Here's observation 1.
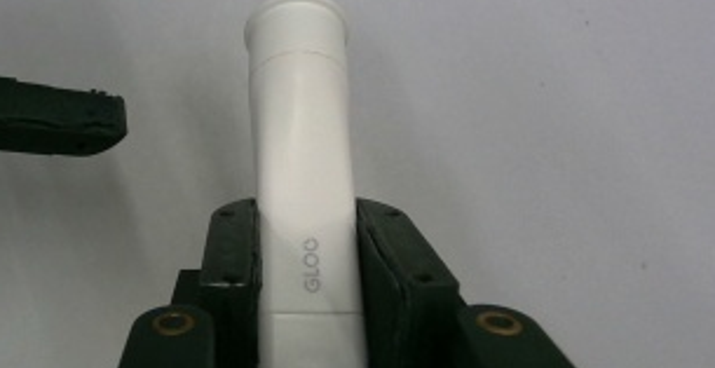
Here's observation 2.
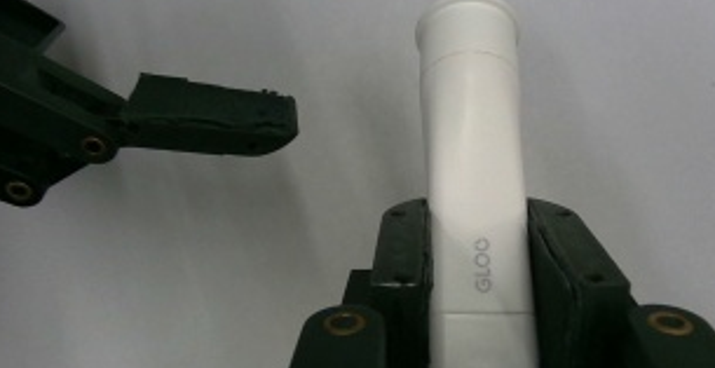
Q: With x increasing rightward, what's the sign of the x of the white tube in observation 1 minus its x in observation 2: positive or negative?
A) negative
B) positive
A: A)
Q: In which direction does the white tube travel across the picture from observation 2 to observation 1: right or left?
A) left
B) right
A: A)
